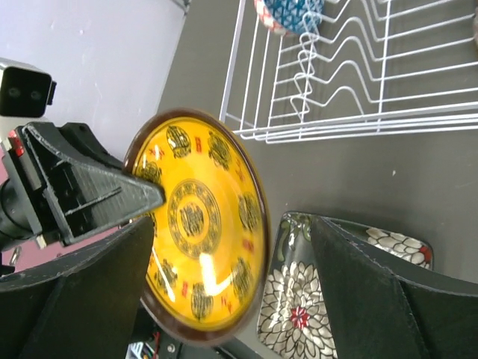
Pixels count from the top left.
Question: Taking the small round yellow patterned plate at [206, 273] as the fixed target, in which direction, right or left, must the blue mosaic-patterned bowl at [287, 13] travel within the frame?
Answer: left

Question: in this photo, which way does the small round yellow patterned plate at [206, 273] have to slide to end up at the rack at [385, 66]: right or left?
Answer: right

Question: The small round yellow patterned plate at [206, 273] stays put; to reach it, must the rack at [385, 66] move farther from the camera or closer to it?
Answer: closer

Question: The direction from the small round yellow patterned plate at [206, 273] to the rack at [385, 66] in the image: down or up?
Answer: up

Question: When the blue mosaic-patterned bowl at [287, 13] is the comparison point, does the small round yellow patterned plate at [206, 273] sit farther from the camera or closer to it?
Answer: closer

